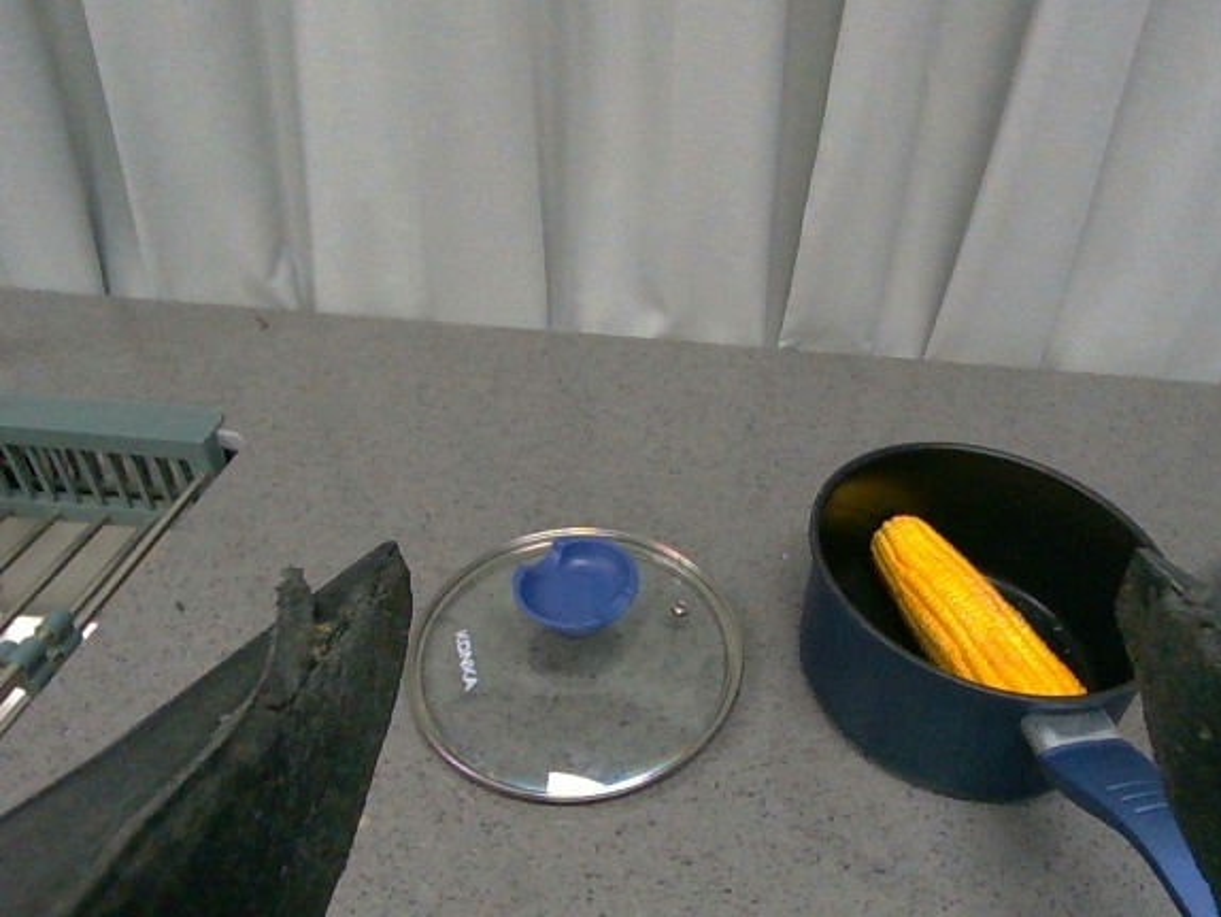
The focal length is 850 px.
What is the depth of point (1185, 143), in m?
0.61
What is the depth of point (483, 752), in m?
0.39
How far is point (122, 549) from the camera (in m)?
0.57
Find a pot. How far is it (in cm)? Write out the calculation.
Pixel: (1047, 539)
Edges: (971, 798), (1112, 505)
Size in pixels = √((1112 - 971)² + (798 - 505)²) = 325 px
Physical size ≈ 16.0 cm
Depth = focal length · physical size / size in pixels = 850 · 16.0 / 325 = 41.8 cm
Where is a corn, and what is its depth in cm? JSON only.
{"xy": [975, 639], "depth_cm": 38.8}
